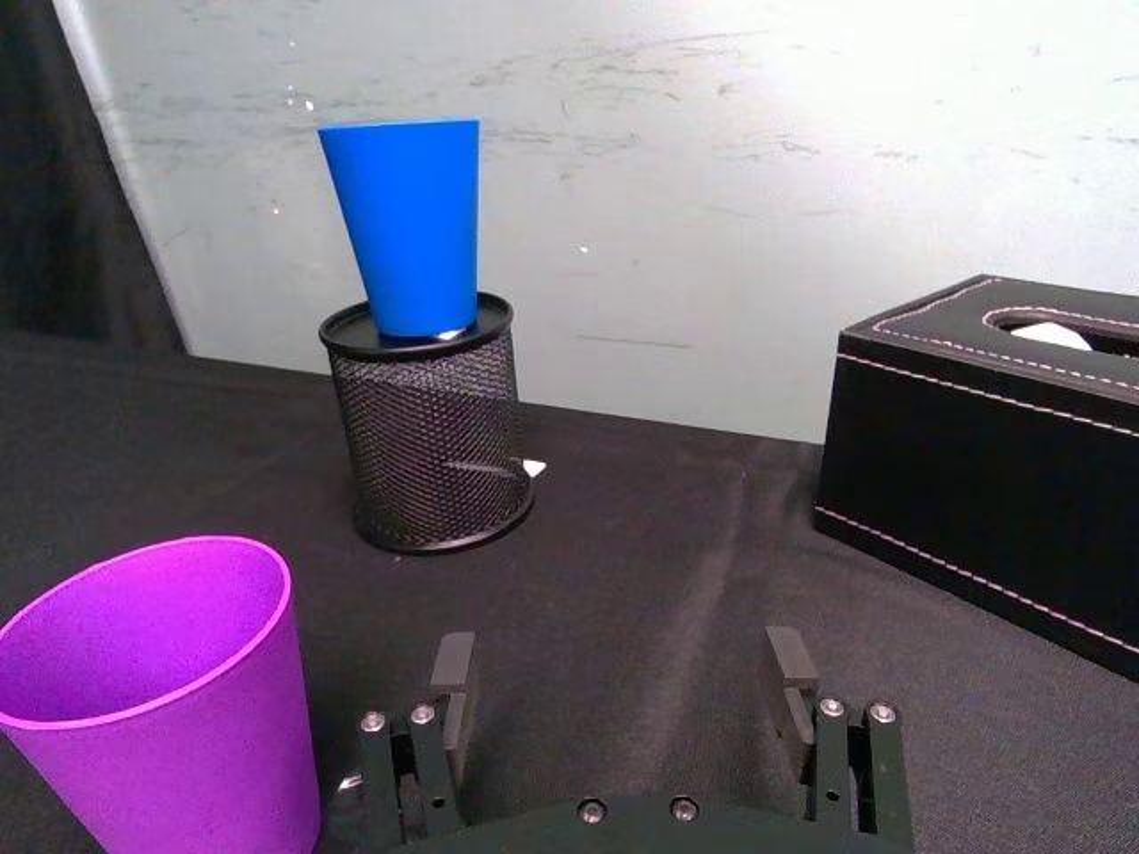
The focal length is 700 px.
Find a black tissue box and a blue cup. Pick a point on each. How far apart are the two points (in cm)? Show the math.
Black tissue box: at (997, 447), depth ≈ 24.4 cm
Blue cup: at (406, 223), depth ≈ 26.7 cm
Difference across the image ≈ 22.9 cm
Depth difference = 26.7 - 24.4 = 2.3 cm
Total distance = sqrt(difference across the image^2 + depth difference^2) = sqrt(22.9^2 + 2.3^2) = 23.0 cm
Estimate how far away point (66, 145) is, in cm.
83.5
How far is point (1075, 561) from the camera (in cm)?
23.5
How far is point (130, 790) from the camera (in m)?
0.137
